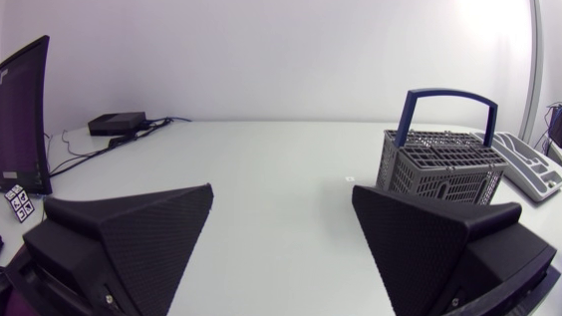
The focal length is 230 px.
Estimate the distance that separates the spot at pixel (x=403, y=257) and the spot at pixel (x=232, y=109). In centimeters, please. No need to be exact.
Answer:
78
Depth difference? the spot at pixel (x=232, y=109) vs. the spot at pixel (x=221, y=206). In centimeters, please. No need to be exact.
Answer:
41
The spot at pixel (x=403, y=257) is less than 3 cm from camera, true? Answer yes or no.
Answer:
no
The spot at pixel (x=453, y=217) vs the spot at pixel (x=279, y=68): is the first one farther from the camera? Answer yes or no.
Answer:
no
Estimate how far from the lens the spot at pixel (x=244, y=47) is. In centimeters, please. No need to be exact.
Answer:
68
